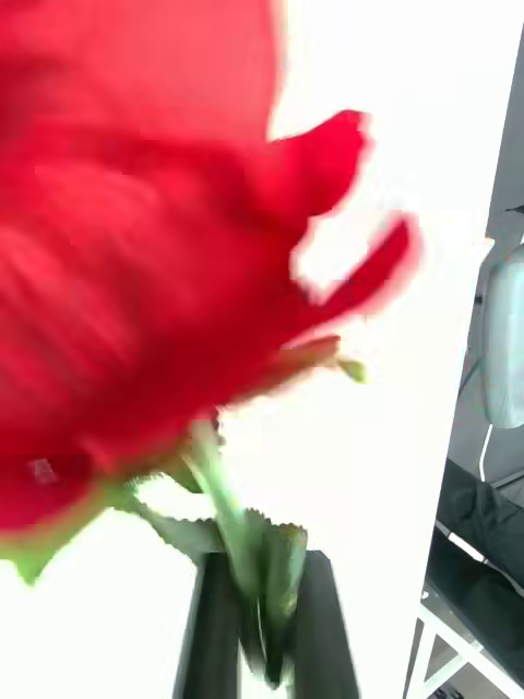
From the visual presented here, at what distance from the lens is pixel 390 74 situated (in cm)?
13.3

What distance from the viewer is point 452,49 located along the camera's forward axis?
124 millimetres

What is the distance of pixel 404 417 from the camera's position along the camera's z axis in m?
0.151

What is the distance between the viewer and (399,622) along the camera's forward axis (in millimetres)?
169

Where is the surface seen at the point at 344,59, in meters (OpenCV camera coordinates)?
(0.026, -0.087, 0.127)

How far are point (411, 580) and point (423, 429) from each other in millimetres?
62

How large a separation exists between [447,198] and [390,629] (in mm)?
167

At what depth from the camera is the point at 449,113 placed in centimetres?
12.8

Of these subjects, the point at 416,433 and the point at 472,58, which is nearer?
the point at 472,58

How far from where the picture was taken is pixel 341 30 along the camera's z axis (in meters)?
0.124

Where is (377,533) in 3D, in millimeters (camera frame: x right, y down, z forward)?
(47, 71, 167)

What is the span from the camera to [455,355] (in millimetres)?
144

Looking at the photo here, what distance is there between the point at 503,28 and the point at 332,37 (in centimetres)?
4.8

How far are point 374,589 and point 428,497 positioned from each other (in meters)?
0.050

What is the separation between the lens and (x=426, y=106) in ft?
0.432

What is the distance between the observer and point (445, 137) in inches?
5.11

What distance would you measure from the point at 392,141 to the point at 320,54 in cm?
3.4

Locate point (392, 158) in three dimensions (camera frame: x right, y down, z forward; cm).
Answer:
(4.3, -6.1, 13.6)
